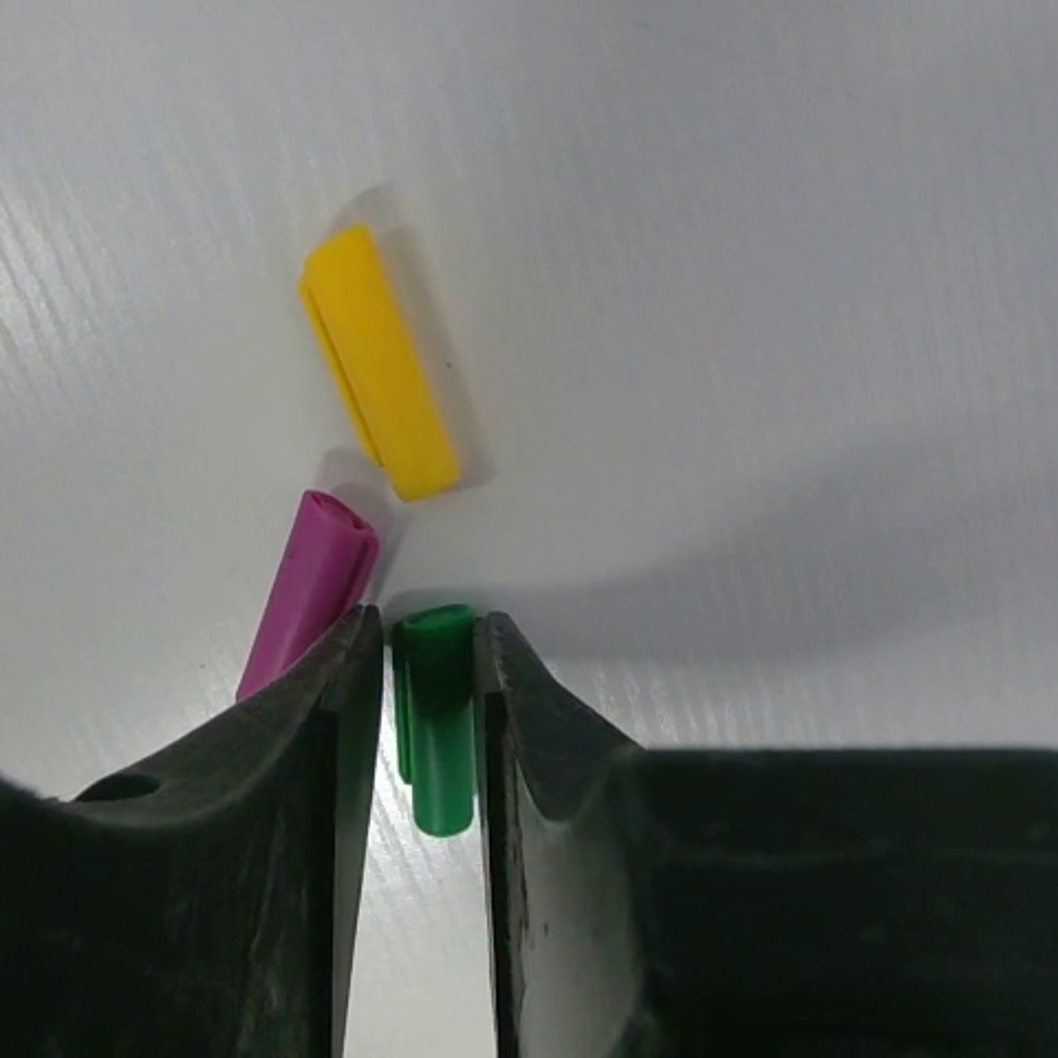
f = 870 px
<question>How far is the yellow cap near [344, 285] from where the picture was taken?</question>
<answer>About 5.1 inches.</answer>
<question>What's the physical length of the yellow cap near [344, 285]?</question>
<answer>About 1.6 inches.</answer>
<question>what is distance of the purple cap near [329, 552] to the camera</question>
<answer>About 5.5 inches.</answer>
